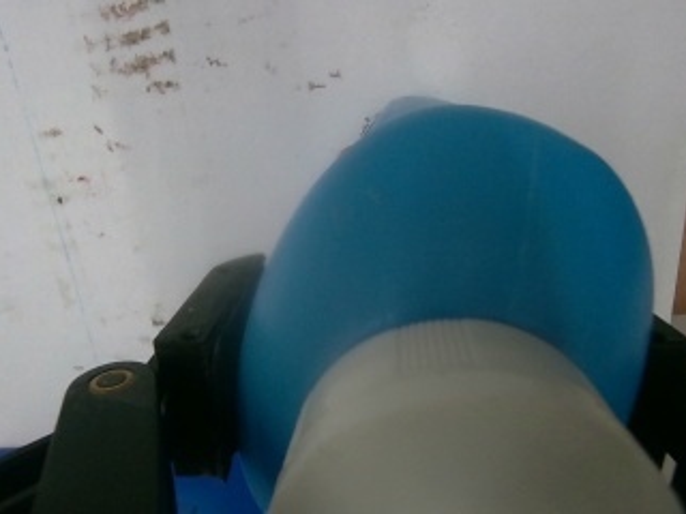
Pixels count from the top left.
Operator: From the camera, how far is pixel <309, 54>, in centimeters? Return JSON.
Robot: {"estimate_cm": 19.1}
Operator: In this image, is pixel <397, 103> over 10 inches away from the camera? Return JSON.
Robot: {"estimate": false}
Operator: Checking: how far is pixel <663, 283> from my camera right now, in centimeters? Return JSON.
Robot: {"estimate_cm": 20.9}
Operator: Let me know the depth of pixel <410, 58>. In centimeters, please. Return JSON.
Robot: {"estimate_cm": 18.8}
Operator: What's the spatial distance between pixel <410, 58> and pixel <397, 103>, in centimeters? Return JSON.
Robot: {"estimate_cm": 1.8}
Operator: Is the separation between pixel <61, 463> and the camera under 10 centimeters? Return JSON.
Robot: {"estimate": true}
